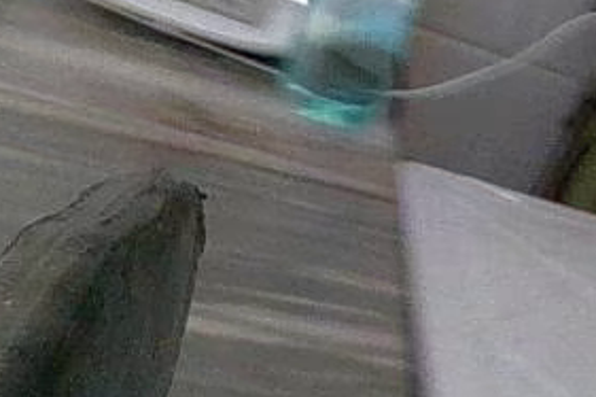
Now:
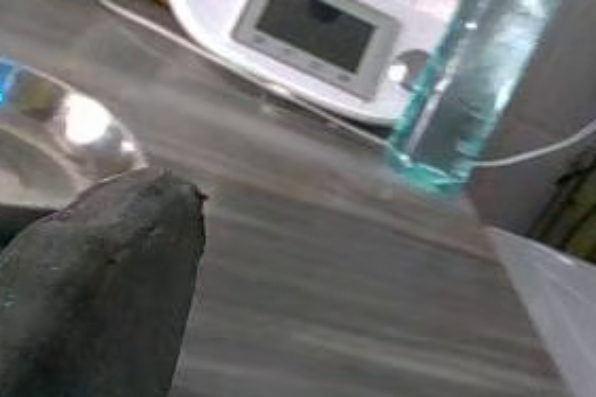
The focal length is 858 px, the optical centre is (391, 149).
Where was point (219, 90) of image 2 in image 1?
[81, 29]
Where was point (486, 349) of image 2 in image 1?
[294, 293]
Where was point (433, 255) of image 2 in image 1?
[286, 189]
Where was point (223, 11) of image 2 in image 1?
out of view
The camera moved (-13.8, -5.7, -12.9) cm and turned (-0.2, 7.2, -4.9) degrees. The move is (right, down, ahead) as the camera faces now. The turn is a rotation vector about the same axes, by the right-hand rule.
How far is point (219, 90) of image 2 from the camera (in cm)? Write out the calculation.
In image 1: (81, 29)
Lens distortion: small
With the camera's turn undone = (81, 29) rotated by (0.2, -7.2, 4.9) degrees = (-35, -13)
Shift in x = -35 - 219 = -254 px
Pixels from centre = -35 - 391 = -426 px
Depth = (focal length * move right - pixels from centre * move ahead) / shift = (858 * (-13.8) - (-426) * (-12.9)) / (-254) = (-11840.4 - 5495.4) / (-254) = -17335.8 / (-254) = 68.3 cm
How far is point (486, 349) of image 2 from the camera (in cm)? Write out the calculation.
In image 1: (294, 293)
Lens distortion: small
With the camera's turn undone = (294, 293) rotated by (0.2, -7.2, 4.9) degrees = (171, 280)
Shift in x = 171 - 486 = -315 px
Pixels from centre = 171 - 391 = -220 px
Depth = (focal length * move right - pixels from centre * move ahead) / shift = (858 * (-13.8) - (-220) * (-12.9)) / (-315) = (-11840.4 - 2838) / (-315) = -14678.4 / (-315) = 46.6 cm
